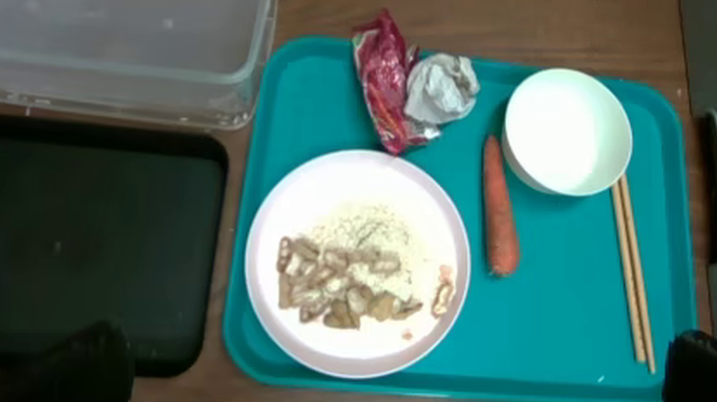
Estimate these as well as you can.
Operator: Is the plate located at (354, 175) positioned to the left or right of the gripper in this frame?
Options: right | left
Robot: left
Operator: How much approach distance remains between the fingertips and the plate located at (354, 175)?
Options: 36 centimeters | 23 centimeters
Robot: 36 centimeters
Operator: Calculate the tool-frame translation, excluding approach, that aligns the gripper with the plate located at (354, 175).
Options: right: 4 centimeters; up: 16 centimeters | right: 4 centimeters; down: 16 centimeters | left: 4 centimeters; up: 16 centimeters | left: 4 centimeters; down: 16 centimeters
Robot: left: 4 centimeters; down: 16 centimeters
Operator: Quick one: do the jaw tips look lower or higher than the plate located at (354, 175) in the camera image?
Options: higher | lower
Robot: lower
